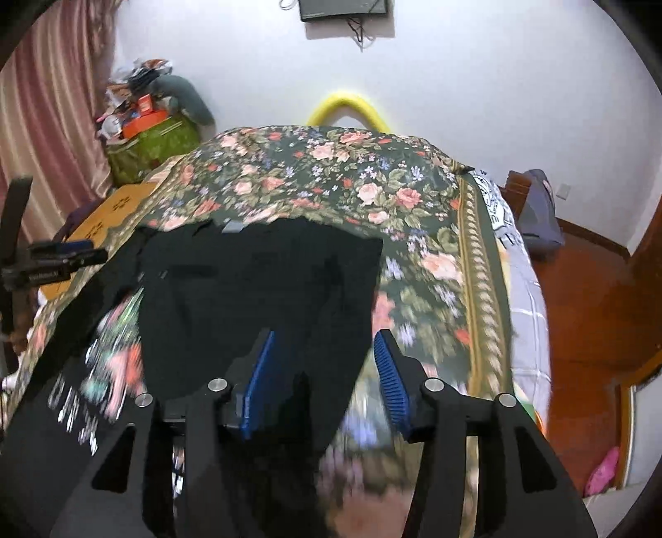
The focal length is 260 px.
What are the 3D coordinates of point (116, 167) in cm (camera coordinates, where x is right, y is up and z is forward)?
(-141.6, 73.7, 119.1)

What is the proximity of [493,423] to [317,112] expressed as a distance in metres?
1.379

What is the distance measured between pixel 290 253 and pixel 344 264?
0.052m

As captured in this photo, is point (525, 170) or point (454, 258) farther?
point (525, 170)

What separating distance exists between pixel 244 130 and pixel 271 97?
32.41 inches

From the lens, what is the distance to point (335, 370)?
0.163m

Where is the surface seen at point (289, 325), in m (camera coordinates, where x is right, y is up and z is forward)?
(-0.024, -0.035, 0.177)

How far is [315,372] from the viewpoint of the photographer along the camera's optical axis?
0.161 m

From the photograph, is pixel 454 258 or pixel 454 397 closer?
pixel 454 397

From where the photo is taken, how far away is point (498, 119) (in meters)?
0.836

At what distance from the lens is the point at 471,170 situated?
1.482 ft

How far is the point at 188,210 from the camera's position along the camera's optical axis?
0.491m

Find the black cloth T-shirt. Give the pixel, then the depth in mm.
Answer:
[257,289], 200 mm

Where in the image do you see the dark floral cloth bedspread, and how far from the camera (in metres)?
(352, 182), 0.442 metres

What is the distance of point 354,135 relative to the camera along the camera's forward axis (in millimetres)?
508

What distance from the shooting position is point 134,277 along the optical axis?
0.219 m

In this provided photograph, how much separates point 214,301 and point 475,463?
0.748 feet

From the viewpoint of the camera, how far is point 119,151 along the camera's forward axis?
107.4 centimetres

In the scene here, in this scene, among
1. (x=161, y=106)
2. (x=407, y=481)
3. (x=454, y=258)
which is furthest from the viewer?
(x=161, y=106)
